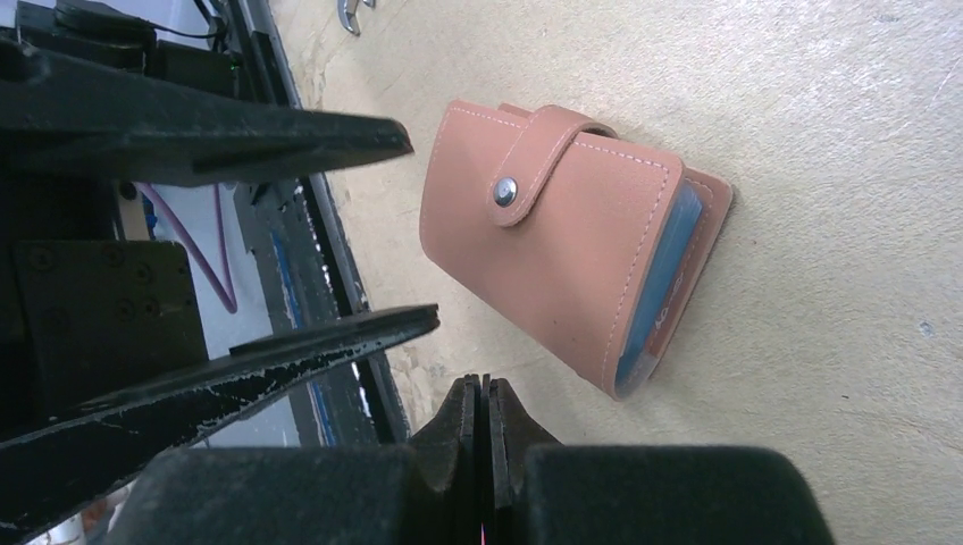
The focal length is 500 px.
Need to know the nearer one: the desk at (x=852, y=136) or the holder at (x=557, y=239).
the desk
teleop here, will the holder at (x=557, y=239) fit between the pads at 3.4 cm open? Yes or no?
no
